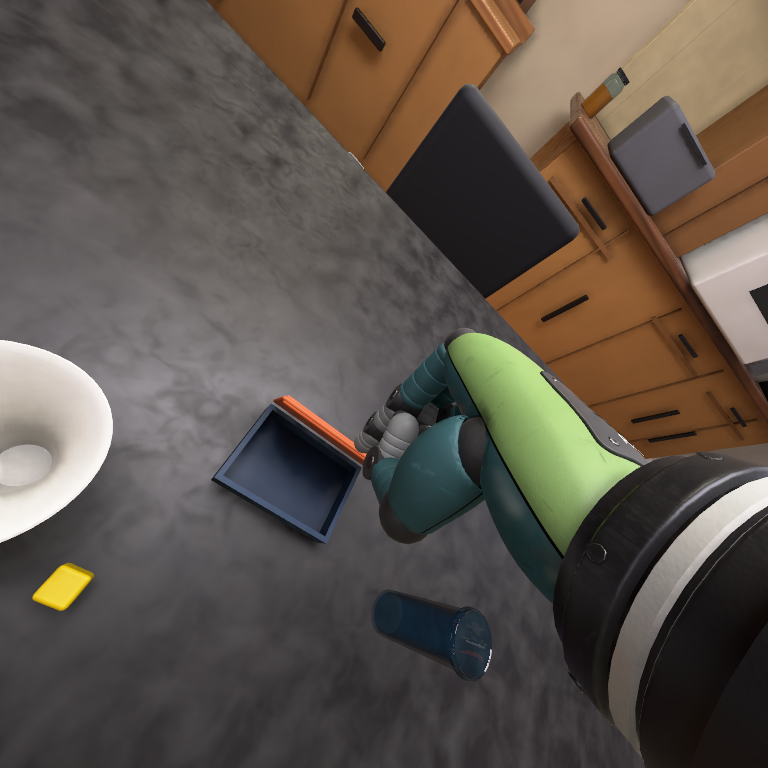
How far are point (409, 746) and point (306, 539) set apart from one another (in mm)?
235

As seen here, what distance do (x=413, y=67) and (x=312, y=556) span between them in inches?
84.37

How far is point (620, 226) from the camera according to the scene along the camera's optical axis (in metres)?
1.439

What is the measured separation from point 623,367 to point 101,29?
2439 mm

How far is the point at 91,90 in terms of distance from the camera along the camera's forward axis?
365 mm

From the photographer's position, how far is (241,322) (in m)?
0.374

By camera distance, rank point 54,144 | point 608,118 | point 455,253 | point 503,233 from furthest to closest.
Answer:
point 608,118, point 455,253, point 503,233, point 54,144

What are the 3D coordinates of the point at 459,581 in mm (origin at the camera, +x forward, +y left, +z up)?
(427, -104, -271)

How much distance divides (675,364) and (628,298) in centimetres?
54.9

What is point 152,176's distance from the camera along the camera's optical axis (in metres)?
0.372

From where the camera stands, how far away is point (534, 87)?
1704 millimetres

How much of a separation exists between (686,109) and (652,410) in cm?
164.2

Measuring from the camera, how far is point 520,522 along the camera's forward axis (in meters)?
0.073

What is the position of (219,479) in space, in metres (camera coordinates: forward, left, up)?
(0.286, 0.151, -0.088)

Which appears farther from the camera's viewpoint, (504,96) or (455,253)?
(504,96)

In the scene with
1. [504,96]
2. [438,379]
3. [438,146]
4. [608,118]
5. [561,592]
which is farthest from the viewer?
[504,96]

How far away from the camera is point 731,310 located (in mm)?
1423

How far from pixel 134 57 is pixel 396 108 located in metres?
1.700

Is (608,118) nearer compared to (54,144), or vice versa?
(54,144)

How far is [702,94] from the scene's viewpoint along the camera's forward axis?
141.9cm

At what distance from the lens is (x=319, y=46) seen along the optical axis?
5.303ft

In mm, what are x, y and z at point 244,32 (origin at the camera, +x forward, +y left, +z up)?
(1688, 757, 1906)

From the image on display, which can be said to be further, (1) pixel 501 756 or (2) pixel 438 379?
(1) pixel 501 756
